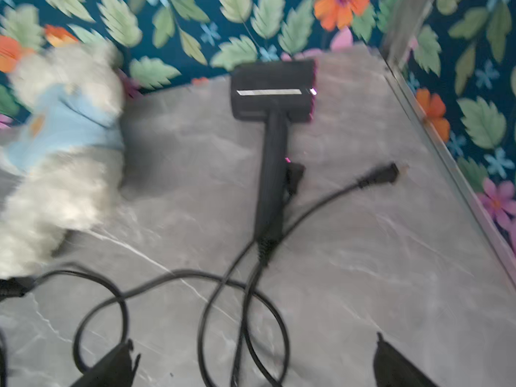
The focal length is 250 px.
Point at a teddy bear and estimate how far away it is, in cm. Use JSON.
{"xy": [65, 154], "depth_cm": 26.8}
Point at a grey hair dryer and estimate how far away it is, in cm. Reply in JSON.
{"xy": [272, 89], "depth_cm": 31.3}
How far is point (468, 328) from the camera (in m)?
0.241
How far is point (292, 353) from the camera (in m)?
0.248
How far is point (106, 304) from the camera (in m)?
0.288
